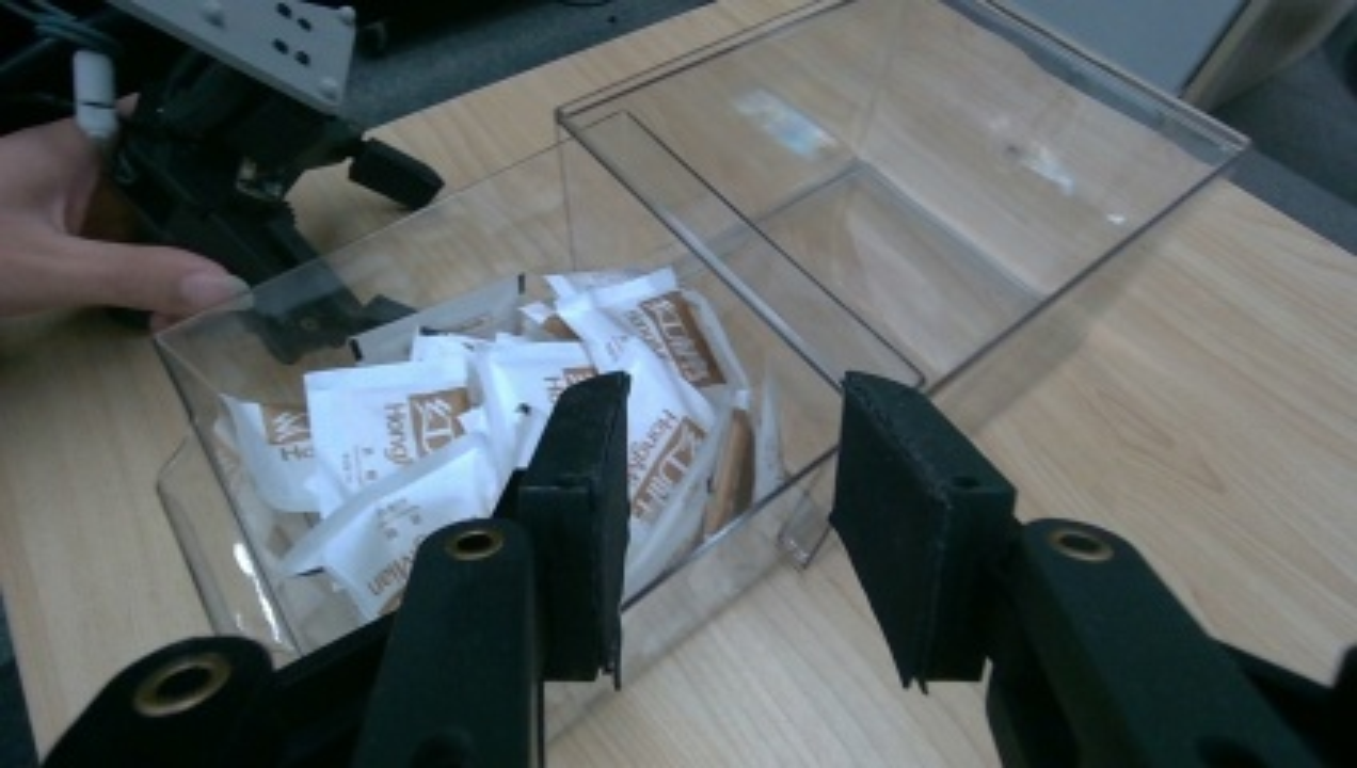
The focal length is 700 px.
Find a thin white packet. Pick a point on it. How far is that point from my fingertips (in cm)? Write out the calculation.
Where the fingertips would meet: pixel (732, 424), depth ≈ 11.2 cm
Thin white packet: pixel (446, 488), depth ≈ 19.8 cm
Forward = object depth - fingertip depth = 19.8 - 11.2 = 8.6 cm
Right of the fingertips ≈ -7.5 cm
Down from the fingertips ≈ 2.3 cm
Distance = √(forward² + right² + down²) = √(8.6² + (-7.5)² + 2.3²) = 11.6 cm
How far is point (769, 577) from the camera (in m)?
0.265
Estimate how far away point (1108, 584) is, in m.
0.062
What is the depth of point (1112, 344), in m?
0.331
